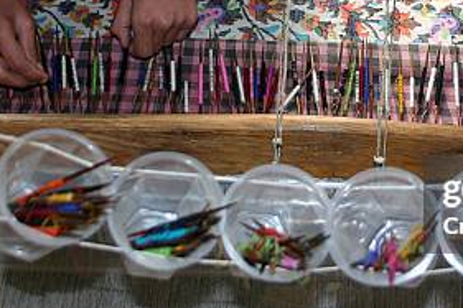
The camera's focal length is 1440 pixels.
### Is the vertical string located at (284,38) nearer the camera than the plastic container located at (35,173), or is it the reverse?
plastic container

